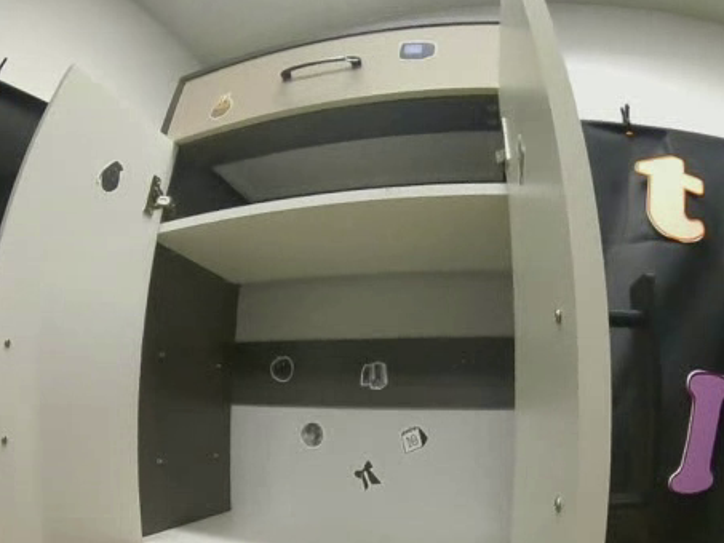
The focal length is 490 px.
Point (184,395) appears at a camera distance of 69 cm.
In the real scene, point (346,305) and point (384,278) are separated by 8 cm, point to point.
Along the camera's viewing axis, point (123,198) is 58 cm out.
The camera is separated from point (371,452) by 71 cm.
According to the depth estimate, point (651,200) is 88 cm from the camera.
